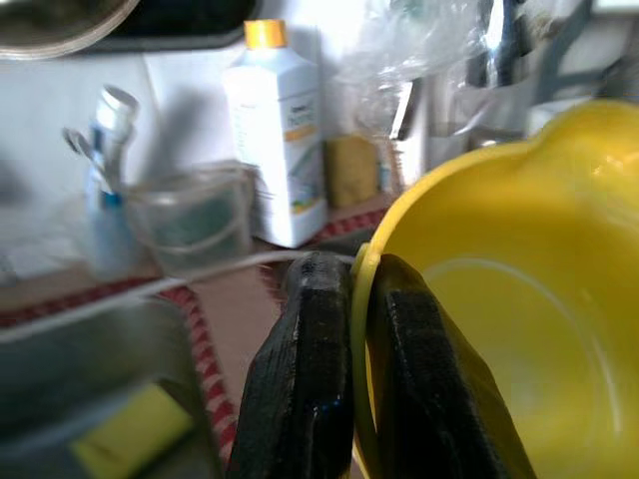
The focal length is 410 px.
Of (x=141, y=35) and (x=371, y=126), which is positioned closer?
(x=141, y=35)

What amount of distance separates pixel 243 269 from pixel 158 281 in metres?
0.086

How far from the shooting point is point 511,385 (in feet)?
0.471

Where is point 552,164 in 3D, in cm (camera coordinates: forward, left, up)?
(12.8, -7.4, 2.4)

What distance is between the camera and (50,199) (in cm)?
42.0

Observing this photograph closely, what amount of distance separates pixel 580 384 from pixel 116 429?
1.430 feet

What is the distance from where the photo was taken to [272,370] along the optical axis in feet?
0.209

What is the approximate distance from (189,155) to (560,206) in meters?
0.413

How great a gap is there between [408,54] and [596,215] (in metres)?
0.338

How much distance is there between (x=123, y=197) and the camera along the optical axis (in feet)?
1.251

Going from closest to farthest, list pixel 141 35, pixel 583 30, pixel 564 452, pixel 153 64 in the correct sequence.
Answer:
pixel 564 452 → pixel 141 35 → pixel 153 64 → pixel 583 30

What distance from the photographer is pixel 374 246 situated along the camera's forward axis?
8.8 cm

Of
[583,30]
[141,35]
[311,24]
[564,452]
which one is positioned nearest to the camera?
[564,452]

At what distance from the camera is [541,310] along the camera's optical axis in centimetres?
14.6

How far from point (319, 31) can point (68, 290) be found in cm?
39.9

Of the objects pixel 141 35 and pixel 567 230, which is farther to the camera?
pixel 141 35

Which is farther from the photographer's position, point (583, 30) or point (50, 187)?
point (583, 30)

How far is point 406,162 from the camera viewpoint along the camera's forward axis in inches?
20.66

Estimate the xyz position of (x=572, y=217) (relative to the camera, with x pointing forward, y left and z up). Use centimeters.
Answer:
(13.7, -8.6, 0.7)

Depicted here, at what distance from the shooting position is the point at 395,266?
3.33 inches

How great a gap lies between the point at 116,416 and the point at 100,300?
0.436 feet

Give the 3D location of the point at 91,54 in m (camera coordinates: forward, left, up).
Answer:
(0.383, 0.223, 0.178)

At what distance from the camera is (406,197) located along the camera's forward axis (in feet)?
0.309
